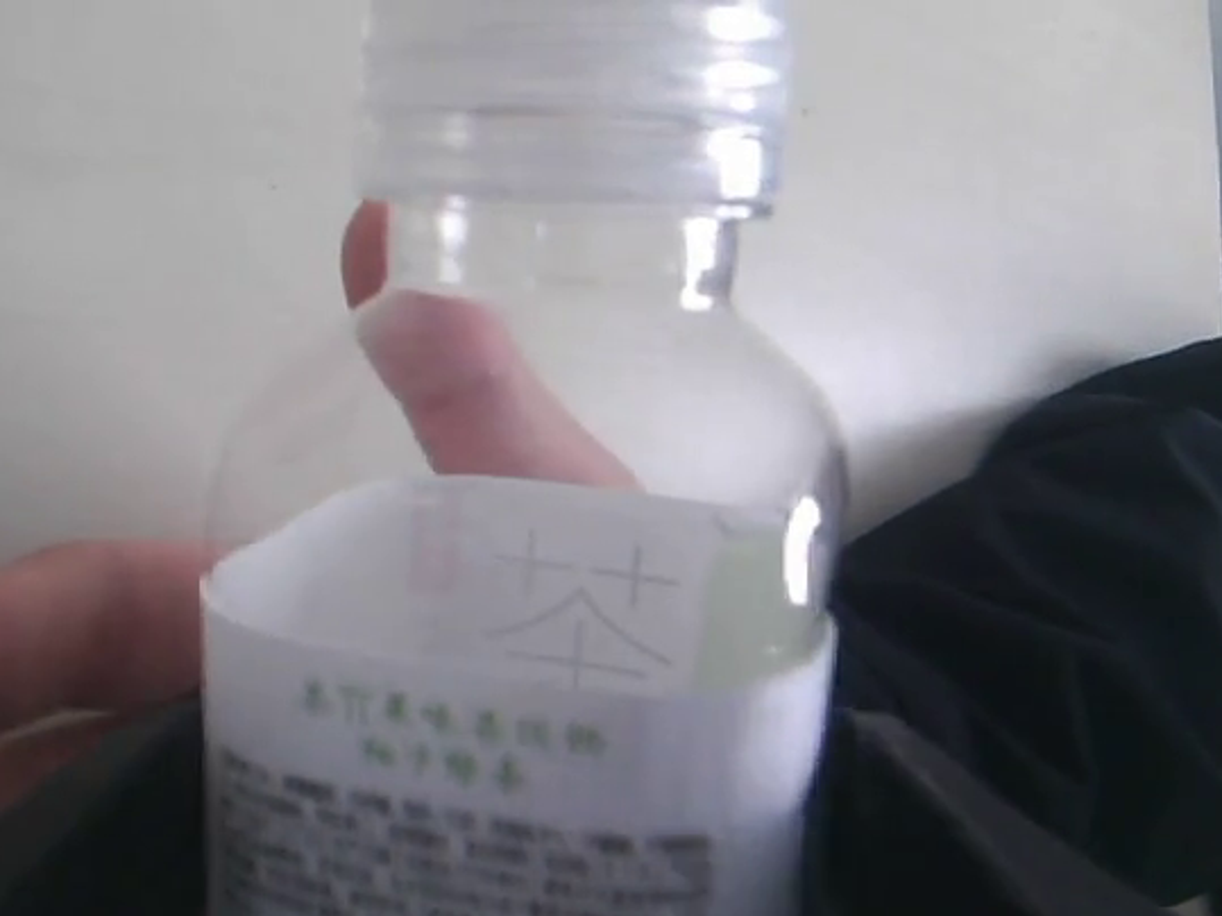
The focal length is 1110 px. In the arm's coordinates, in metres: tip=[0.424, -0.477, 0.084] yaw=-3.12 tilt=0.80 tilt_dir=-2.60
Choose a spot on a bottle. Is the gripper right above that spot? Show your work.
Bottle: at (527, 749)
Spot straight below the gripper: (537, 791)
Error right in the image ≈ -0.021 m
Error up in the image ≈ 0.010 m
Image right, in the arm's axes = (cos(yaw), sin(yaw)) = (cos(-3.12), sin(-3.12)) = (-1.000, -0.022)
Image up, in the arm's axes = (-sin(yaw), cos(yaw)) = (0.022, -1.000)
Move = error right × image right + error up × image up = -0.021 × (-1.000, -0.022) + 0.010 × (0.022, -1.000) = (0.021, -0.010) m
Goal = tip + move = (0.424, -0.477) + (0.021, -0.010) = (0.445, -0.487) m
Distance to move = √(0.021² + (-0.010)²) = 0.023 m
Lined up (within 0.02 m)? 0.023 ≥ 0.02, so no
